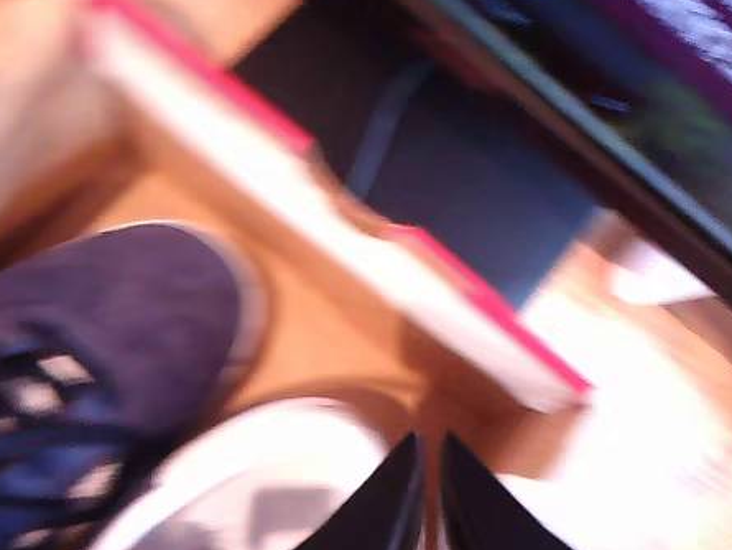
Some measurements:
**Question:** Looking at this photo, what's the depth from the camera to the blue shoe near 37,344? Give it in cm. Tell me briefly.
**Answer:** It's about 25.7 centimeters away.

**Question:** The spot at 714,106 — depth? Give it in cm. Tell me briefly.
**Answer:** 20.2 centimeters, roughly.

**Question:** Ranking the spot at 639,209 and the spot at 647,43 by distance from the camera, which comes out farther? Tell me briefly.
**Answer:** The spot at 639,209 is deeper.

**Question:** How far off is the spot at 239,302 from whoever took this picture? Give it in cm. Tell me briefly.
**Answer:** Looks like 30.1 centimeters.

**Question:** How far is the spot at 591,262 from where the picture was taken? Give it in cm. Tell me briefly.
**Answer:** Its depth is about 36.5 centimeters.

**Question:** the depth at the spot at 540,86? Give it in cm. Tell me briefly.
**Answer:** 23.5 centimeters.

